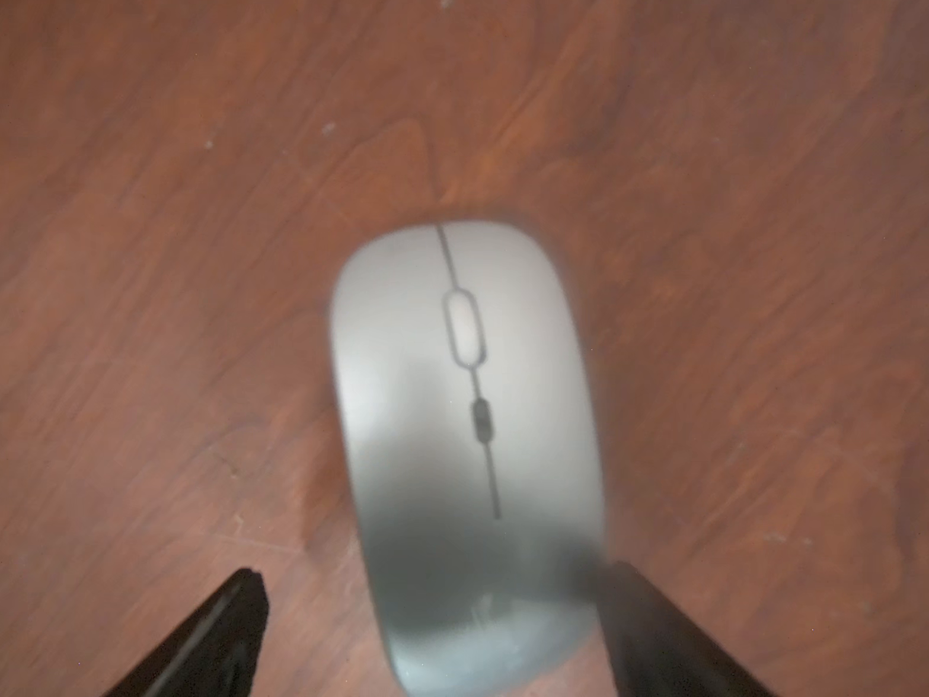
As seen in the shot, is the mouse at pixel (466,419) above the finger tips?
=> yes
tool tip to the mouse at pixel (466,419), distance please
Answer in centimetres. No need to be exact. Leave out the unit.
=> 4
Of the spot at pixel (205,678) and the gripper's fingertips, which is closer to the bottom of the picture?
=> the spot at pixel (205,678)
